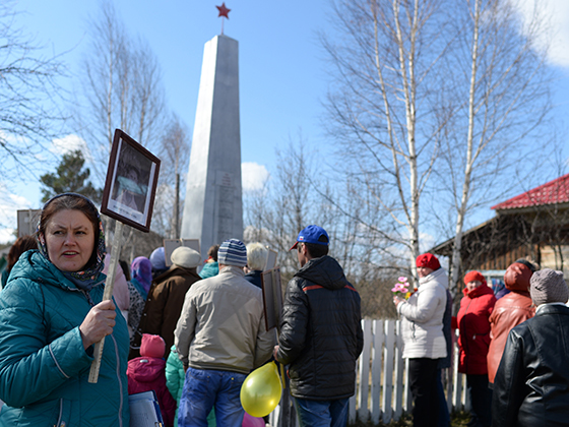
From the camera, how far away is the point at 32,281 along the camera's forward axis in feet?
4.99

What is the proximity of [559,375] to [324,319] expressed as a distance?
52.5 inches

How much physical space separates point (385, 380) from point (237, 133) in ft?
18.1

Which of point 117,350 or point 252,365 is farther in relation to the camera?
point 252,365

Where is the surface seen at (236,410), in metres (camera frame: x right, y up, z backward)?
(-0.32, -1.32, -3.20)

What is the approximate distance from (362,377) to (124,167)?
4602 mm

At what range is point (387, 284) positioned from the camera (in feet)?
47.1

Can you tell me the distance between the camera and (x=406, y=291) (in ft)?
16.1

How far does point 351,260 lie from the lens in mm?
12859

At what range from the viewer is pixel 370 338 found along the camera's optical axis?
567 cm

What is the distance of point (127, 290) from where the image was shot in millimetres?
4283

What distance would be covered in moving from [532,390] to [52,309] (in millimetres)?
2345

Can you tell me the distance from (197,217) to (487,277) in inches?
285

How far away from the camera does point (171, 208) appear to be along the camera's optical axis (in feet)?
85.6

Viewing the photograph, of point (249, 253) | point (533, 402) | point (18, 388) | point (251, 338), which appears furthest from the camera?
point (249, 253)

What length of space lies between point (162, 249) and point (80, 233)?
409 centimetres

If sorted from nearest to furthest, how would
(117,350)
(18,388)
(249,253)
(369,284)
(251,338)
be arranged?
(18,388) → (117,350) → (251,338) → (249,253) → (369,284)

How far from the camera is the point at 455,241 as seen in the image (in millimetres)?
9789

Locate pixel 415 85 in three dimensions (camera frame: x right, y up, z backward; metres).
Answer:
(2.71, 2.64, -9.93)

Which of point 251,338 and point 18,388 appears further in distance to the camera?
point 251,338

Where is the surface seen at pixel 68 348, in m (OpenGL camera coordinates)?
(-0.64, -0.40, -1.42)

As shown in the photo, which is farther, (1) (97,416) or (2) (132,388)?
(2) (132,388)

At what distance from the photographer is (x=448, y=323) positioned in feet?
16.2
